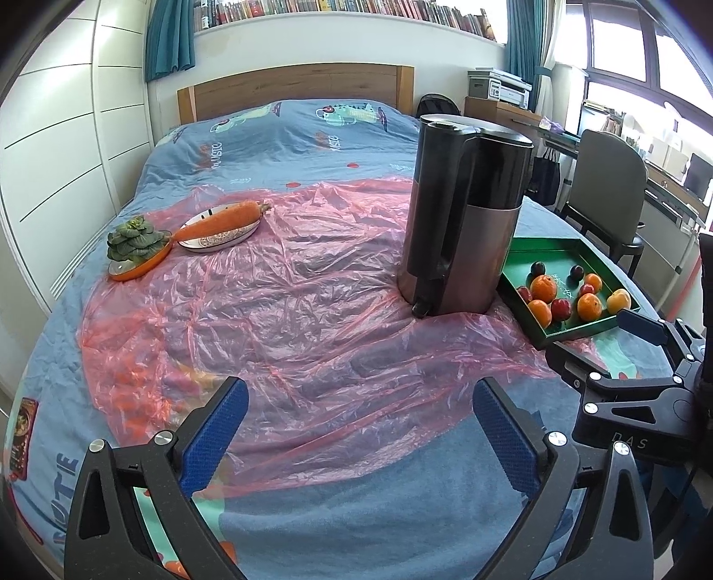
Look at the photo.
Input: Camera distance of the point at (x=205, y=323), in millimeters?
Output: 318 millimeters
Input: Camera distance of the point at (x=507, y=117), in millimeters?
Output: 1302 millimeters
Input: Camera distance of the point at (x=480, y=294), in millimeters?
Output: 318 millimeters
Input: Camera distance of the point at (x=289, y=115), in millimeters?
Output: 1009 millimeters
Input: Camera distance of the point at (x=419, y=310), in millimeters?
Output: 326 millimeters
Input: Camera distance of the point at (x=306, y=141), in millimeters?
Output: 1014 millimeters
